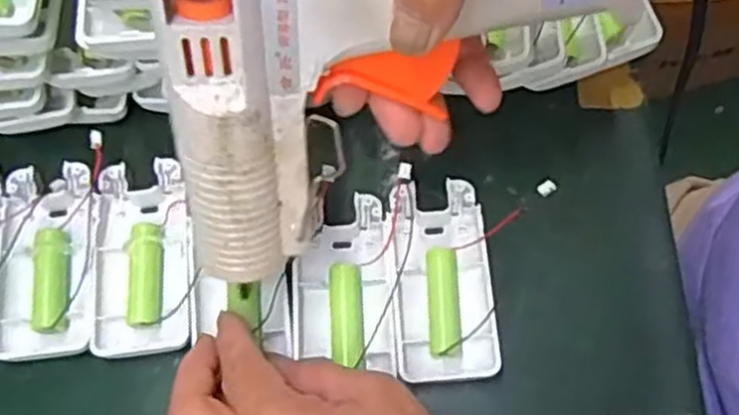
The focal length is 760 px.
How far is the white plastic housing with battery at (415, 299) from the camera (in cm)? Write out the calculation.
Edge pixels: (447, 178), (458, 382)
Real size: about 9.5 cm
Apparent size = sqrt((458 - 447)^2 + (382 - 178)^2) = 204 px
Depth = focal length * real size / apparent size = 760 * 9.5 / 204 = 35.4 cm
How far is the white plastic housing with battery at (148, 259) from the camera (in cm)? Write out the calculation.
Edge pixels: (157, 159), (149, 356)
Real size: about 9.4 cm
Apparent size = sqrt((157 - 149)^2 + (356 - 159)^2) = 197 px
Depth = focal length * real size / apparent size = 760 * 9.4 / 197 = 36.3 cm
